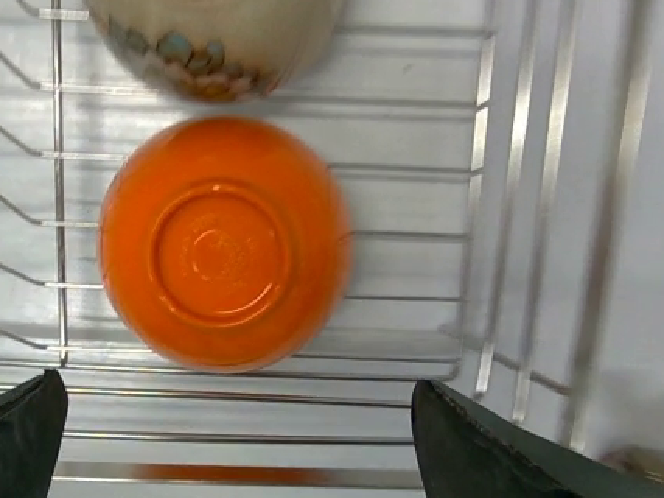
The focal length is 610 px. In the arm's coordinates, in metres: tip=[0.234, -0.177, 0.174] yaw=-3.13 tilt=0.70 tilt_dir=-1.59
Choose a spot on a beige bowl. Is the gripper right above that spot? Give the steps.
Beige bowl: at (209, 17)
Going straight down, the gripper lands at: (242, 322)
Gap right in the picture: about -0.012 m
Gap up in the picture: about 0.108 m
Picture right, in the arm's axes = (cos(yaw), sin(yaw)) = (cos(-3.13), sin(-3.13)) = (-1.000, -0.012)
Picture up, in the arm's axes = (-sin(yaw), cos(yaw)) = (0.012, -1.000)
Move = gap right * picture right + gap up * picture up = -0.012 * (-1.000, -0.012) + 0.108 * (0.012, -1.000) = (0.013, -0.108) m
Target = tip + move = (0.234, -0.177) + (0.013, -0.108) = (0.247, -0.285) m
Distance to move = sqrt(0.013^2 + (-0.108)^2) = 0.109 m
Lined up (within 0.02 m)? 0.109 >= 0.02, so no
